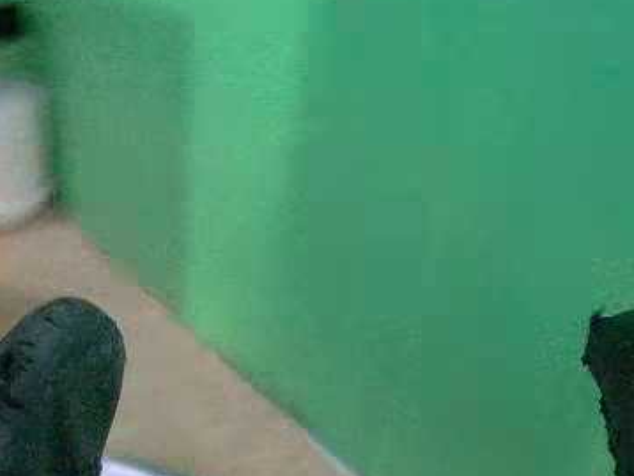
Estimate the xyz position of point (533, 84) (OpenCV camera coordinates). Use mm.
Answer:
(61, -43, 205)

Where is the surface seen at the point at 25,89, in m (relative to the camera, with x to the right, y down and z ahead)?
(-0.195, -0.099, 0.482)

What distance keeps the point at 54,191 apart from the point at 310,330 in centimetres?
28.1

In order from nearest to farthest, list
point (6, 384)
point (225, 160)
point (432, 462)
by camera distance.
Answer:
1. point (6, 384)
2. point (432, 462)
3. point (225, 160)

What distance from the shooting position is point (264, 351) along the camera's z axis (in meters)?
0.340

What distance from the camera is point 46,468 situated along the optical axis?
7.1 centimetres

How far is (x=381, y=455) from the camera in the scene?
0.945 ft

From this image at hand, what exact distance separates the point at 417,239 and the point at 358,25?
77 millimetres

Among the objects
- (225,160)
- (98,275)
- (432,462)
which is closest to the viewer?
(432,462)

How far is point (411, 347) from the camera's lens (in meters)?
0.262

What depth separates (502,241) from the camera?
0.223 meters

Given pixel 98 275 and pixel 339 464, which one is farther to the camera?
pixel 98 275

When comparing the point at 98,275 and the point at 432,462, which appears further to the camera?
the point at 98,275

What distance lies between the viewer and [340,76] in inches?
10.44

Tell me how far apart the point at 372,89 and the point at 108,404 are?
0.183 m

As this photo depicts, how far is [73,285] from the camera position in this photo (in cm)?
42.8

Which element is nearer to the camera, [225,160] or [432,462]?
[432,462]

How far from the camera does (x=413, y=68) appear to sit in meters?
0.238

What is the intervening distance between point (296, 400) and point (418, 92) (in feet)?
0.518

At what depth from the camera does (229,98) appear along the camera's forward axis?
322 millimetres

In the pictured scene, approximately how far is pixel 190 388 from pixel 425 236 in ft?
0.541

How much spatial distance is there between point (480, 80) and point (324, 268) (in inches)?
4.15

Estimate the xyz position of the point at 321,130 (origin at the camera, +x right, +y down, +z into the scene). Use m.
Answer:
(0.002, -0.041, 0.279)
